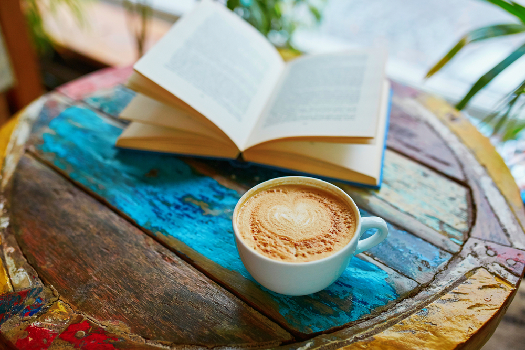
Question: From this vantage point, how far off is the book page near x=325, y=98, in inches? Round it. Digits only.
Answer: 19

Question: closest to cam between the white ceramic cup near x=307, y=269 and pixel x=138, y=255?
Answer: white ceramic cup near x=307, y=269

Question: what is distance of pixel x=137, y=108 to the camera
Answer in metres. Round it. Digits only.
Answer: 0.50

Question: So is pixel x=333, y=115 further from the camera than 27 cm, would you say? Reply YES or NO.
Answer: YES

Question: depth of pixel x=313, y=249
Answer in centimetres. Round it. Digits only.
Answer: 31

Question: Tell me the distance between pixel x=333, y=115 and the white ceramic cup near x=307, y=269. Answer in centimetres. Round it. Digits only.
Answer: 20

